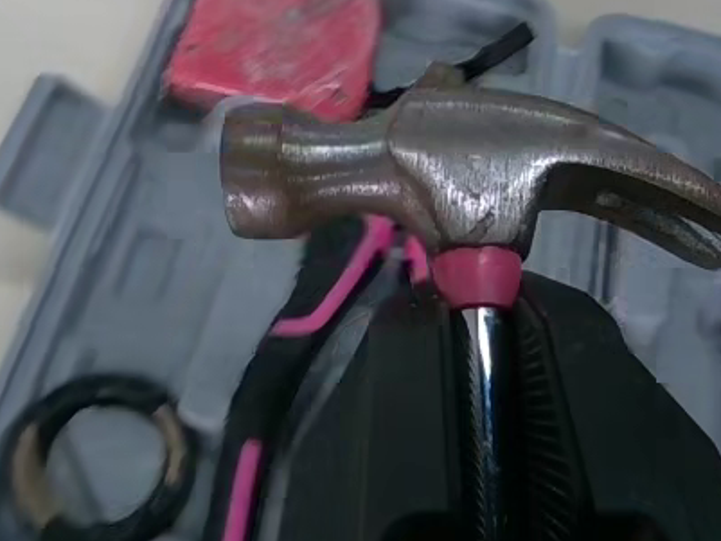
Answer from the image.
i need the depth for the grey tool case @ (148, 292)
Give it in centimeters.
I'd estimate 19.5 centimeters.
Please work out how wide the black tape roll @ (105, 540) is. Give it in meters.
About 0.044 meters.
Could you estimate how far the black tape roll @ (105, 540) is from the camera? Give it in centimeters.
Looks like 16.8 centimeters.
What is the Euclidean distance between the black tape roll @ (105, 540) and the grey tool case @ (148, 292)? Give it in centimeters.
It comes to 6.3 centimeters.
